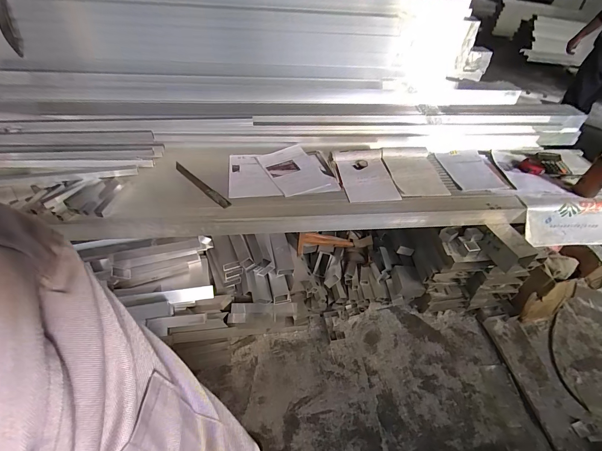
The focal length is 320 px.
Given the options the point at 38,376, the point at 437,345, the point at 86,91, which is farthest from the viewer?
the point at 86,91

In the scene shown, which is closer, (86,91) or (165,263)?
(165,263)

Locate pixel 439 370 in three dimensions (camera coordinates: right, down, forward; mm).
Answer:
(603, 631, 1340)

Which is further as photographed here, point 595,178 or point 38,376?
point 595,178

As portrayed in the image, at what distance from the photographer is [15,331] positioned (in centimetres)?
12.2

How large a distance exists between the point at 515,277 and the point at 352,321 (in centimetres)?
71.2

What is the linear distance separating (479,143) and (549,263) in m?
0.621

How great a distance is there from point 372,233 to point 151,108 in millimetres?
1140

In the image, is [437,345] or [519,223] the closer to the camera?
[519,223]

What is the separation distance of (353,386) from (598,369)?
1095 millimetres

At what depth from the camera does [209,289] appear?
4.128ft

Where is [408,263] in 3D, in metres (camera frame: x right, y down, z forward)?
(0.494, 0.177, 1.449)

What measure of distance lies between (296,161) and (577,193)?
112.0cm

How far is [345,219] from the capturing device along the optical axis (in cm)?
113.2

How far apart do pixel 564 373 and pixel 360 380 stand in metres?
0.908

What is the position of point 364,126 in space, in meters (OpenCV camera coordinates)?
(0.284, -0.437, 1.445)

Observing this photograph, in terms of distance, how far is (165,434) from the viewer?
178mm

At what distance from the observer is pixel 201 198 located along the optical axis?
3.848ft

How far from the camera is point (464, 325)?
1477mm

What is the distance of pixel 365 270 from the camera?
1.502m

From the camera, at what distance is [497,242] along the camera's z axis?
119.3cm

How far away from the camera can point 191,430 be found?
20.0 cm

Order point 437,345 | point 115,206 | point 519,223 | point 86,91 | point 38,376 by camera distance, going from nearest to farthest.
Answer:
point 38,376 → point 115,206 → point 519,223 → point 437,345 → point 86,91
